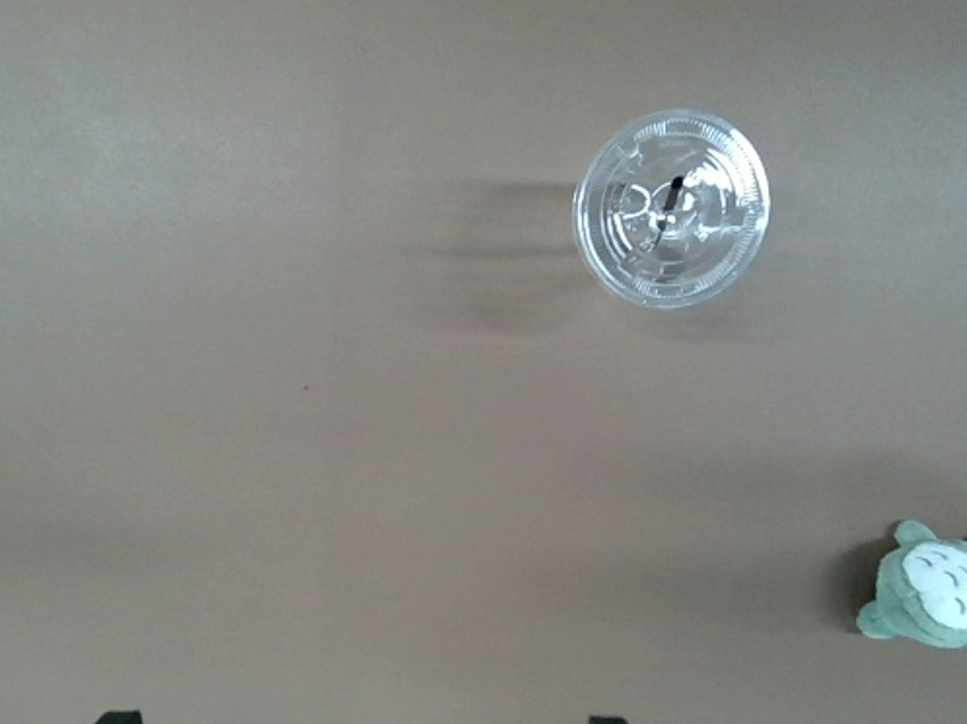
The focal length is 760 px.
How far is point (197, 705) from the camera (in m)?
0.630
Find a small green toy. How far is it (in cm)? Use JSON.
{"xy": [948, 594], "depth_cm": 50.9}
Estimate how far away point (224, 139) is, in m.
0.521
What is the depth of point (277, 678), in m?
0.621
